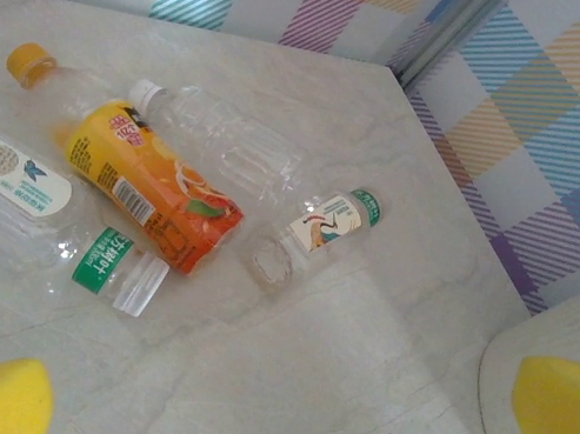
Q: In a horizontally flipped copy of this photo, which side of the small green-capped bottle seen at (322, 228) would the orange-labelled bottle seen at (150, 189) be on: right or left?
A: Right
Q: If the robot was trying to centre the orange-labelled bottle seen at (150, 189), did its aim overshoot to the left?
A: No
